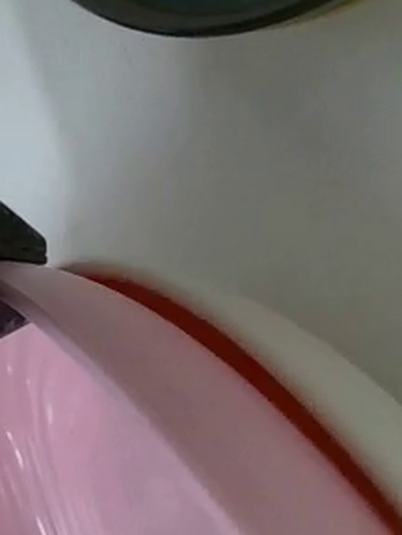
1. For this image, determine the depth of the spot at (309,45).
The camera is 13.0 cm from the spot at (309,45).
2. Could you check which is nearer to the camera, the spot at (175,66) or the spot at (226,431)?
Should be the spot at (226,431).
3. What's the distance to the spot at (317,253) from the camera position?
It's 14.1 cm away.
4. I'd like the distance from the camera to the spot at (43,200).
The depth is 20.4 cm.
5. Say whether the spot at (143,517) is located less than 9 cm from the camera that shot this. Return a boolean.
false
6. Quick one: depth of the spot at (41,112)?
Approximately 19.4 cm.
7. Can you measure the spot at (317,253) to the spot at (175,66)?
Straight line: 5.0 cm.
